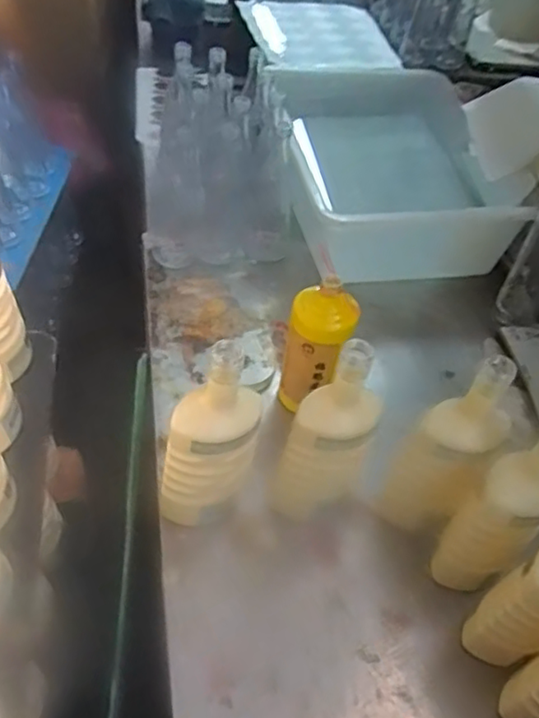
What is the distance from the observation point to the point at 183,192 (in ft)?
3.488

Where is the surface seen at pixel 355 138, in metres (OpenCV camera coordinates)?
(0.166, -0.419, 1.252)

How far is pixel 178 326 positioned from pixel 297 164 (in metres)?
0.296

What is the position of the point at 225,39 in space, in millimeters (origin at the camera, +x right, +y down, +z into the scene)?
(-100, -733, 1540)

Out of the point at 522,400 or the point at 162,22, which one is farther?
the point at 162,22

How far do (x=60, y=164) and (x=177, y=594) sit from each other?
921 millimetres

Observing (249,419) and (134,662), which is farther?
(134,662)

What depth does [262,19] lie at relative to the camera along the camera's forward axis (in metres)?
1.399

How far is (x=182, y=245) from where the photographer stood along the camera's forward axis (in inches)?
41.24

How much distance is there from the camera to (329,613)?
63.8 cm

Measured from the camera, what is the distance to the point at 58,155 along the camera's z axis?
1247 millimetres

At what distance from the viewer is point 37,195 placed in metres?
1.214

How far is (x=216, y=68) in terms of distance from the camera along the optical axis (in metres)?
1.058

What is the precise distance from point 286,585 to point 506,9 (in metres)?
1.371

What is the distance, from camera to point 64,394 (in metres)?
1.485

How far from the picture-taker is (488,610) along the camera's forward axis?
589mm

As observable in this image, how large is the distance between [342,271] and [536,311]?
12.18 inches

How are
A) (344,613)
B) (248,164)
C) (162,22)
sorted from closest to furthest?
(344,613), (248,164), (162,22)

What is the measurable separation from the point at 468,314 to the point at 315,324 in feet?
1.277

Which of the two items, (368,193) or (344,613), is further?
(368,193)

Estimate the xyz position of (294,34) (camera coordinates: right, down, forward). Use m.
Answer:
(0.055, -0.693, 1.430)

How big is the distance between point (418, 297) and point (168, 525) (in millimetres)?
584

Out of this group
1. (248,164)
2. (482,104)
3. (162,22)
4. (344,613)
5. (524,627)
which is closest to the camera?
(524,627)
